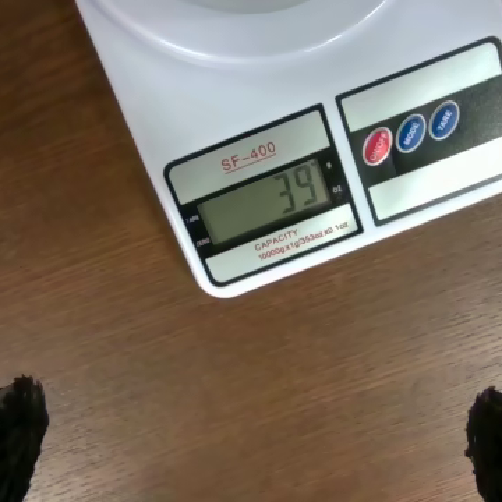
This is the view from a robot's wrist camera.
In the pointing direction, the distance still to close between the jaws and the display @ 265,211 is 0.11 m.
